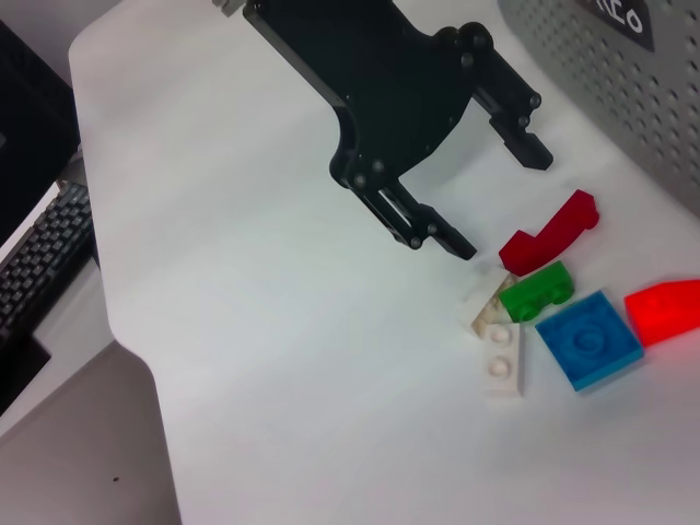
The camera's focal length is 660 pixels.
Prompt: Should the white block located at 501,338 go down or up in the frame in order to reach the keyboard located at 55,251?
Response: up

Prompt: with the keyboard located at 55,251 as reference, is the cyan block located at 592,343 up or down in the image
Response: down

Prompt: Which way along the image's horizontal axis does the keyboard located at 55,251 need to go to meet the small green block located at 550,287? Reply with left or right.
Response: right

